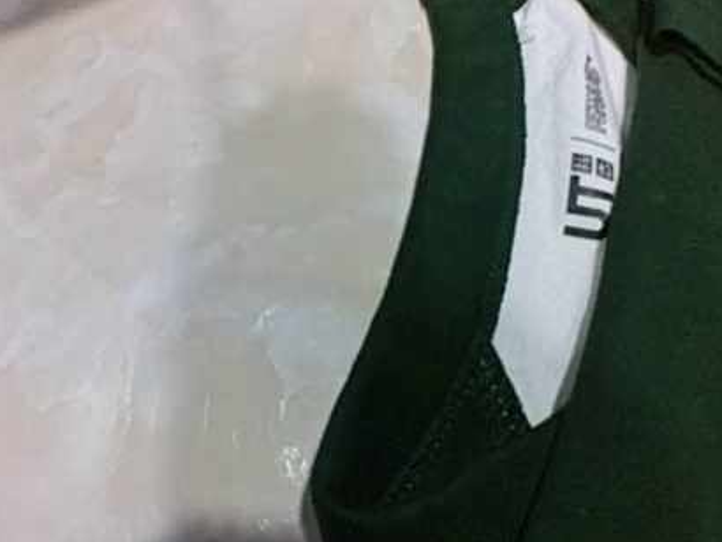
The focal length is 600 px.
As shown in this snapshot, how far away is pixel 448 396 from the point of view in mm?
107

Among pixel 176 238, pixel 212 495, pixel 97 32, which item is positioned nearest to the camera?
pixel 212 495

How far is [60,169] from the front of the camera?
0.13 m

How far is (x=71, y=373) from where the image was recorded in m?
0.11

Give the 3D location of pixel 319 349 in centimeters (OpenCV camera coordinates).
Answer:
(-0.8, 1.5, 11.4)

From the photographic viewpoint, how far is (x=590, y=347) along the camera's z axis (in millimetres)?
109

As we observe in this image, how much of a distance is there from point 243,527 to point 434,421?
0.04 meters

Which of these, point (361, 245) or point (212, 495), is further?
point (361, 245)

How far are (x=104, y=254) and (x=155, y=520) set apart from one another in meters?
0.06

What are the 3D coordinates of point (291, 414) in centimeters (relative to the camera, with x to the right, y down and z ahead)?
(-1.3, 2.6, 10.8)

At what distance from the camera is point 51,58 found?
14.1cm

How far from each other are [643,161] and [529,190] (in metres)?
0.03

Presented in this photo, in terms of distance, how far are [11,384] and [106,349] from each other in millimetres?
22

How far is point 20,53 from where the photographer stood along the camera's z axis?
14.1 cm

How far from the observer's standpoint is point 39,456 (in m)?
0.10

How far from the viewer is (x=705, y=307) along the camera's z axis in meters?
0.11

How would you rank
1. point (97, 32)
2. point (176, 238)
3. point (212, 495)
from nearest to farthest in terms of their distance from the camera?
point (212, 495), point (176, 238), point (97, 32)

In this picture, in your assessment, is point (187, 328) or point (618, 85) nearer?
point (187, 328)

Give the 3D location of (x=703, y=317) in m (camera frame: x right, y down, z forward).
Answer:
(0.071, 0.009, 0.111)

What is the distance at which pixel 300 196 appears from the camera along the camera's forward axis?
128 millimetres

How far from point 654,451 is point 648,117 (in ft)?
0.27

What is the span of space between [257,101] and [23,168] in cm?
5.9

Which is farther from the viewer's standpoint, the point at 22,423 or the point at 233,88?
the point at 233,88
